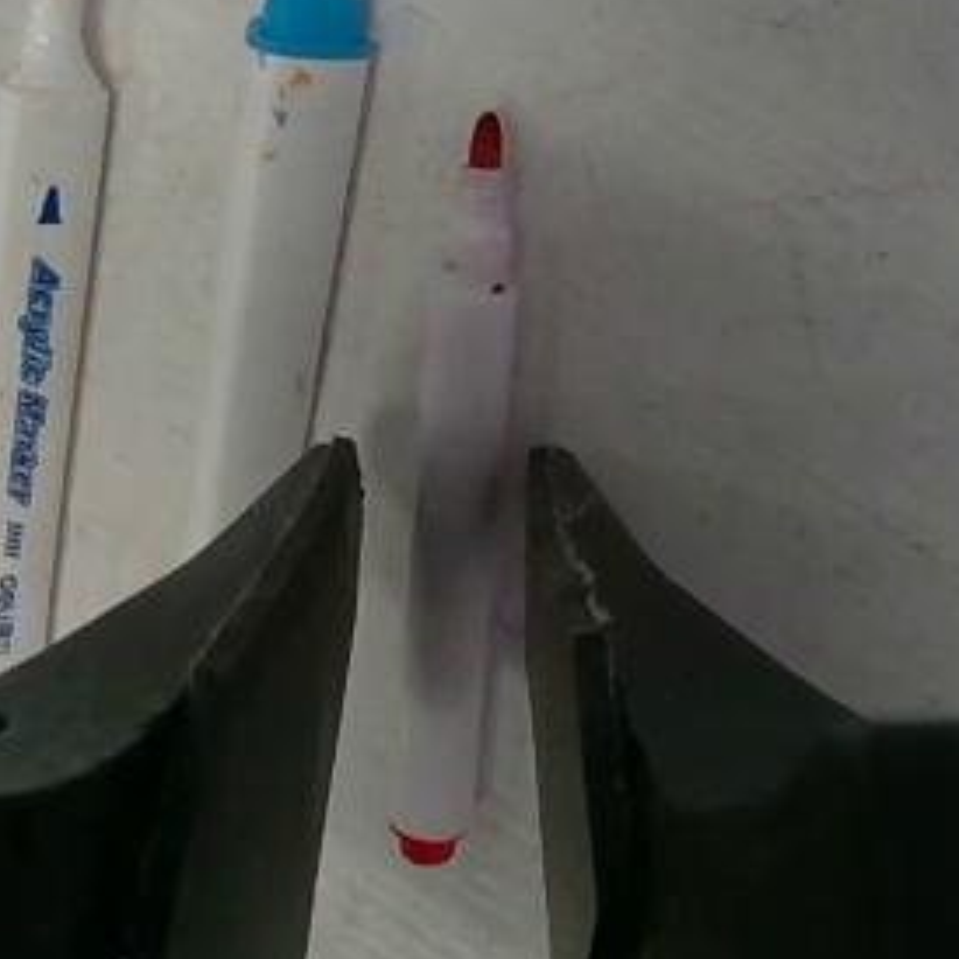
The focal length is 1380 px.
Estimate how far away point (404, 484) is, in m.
0.157
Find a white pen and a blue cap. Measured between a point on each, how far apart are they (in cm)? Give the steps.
White pen: pixel (50, 131), depth ≈ 15.4 cm
Blue cap: pixel (313, 19), depth ≈ 13.6 cm
Difference across the image ≈ 3.3 cm
Depth difference = 15.4 − 13.6 = 1.8 cm
Distance = √(difference across the image² + depth difference²) = √(3.3² + 1.8²) = 3.8 cm
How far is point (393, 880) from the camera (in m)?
0.175
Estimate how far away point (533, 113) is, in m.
0.140
